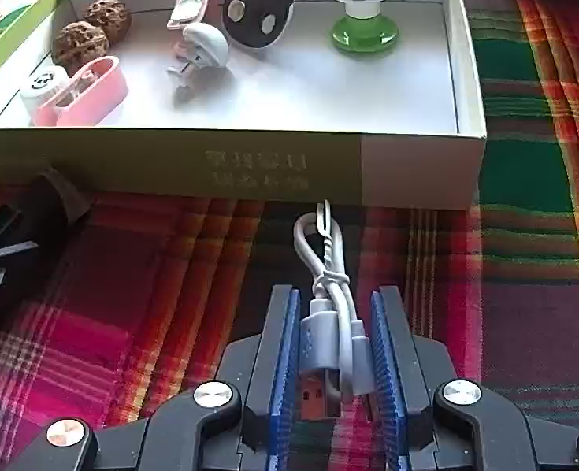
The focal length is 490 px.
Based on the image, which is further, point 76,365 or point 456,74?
point 456,74

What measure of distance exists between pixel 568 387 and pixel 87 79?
230 millimetres

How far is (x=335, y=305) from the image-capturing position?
0.379 feet

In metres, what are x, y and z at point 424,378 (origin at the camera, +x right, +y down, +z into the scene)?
(0.024, 0.027, 0.085)

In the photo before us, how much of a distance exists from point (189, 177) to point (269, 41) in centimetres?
9.2

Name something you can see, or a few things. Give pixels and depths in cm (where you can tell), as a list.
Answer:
- shallow green box (208, 167): 15.8 cm
- coiled white USB cable (330, 313)

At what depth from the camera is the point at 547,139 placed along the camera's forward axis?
0.562 ft

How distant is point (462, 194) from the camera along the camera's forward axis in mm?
148

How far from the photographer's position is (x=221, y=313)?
15.1 centimetres

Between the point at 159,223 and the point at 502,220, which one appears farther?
the point at 159,223

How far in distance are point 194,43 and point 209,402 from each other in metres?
0.172

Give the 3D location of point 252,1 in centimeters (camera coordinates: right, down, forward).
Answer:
(-2.0, -11.4, 21.9)

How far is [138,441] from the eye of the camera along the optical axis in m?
0.077

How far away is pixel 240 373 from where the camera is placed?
0.298ft

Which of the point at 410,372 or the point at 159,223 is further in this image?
the point at 159,223

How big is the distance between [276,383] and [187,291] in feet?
0.250

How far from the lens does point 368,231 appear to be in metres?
0.160

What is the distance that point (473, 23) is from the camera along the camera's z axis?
0.224 metres
